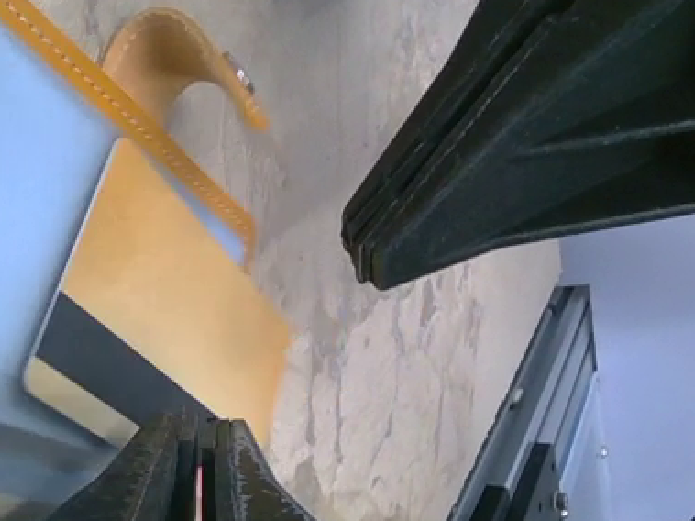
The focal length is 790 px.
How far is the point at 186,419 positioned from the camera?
0.147 m

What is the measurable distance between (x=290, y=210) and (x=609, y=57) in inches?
4.23

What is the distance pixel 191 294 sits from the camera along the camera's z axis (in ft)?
0.574

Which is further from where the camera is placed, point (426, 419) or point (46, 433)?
point (426, 419)

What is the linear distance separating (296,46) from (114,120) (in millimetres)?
98

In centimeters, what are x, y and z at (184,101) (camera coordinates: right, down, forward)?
(-3.9, -3.8, 18.8)

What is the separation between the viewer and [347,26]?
0.278 meters

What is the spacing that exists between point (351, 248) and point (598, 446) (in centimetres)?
56.9

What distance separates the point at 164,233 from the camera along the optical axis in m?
0.166

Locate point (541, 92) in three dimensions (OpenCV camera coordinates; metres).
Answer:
(0.035, -0.030, 0.152)

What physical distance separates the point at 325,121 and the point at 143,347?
122 millimetres

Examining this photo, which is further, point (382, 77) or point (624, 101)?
point (382, 77)

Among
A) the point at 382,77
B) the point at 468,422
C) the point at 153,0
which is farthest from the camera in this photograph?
the point at 468,422

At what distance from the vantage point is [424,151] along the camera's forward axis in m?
0.162

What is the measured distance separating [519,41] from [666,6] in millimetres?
25

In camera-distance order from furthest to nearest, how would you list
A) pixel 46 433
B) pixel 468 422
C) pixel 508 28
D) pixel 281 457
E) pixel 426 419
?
pixel 468 422 > pixel 426 419 > pixel 281 457 > pixel 508 28 > pixel 46 433

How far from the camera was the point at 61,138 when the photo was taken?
0.452ft

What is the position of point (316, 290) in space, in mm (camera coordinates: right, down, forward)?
(-10, 9, 247)

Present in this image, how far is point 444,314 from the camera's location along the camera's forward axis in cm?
35.8

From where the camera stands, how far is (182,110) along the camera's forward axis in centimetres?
18.7

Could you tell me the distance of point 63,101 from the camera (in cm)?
13.8

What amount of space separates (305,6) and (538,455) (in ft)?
1.060

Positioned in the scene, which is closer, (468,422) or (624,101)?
(624,101)
